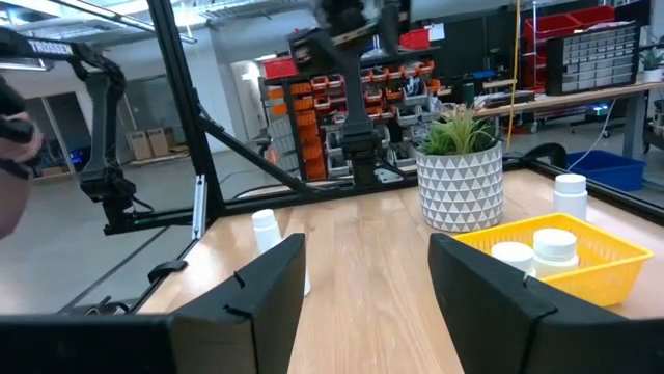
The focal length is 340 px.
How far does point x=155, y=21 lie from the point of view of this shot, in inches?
~26.2 inches.
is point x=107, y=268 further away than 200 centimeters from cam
Yep.
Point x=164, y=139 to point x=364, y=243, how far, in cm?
~511.8 centimeters.
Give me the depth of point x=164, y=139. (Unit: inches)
~192.9 inches.
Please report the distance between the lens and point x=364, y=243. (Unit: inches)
~21.4 inches.
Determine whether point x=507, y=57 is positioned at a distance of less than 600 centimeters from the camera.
Yep.
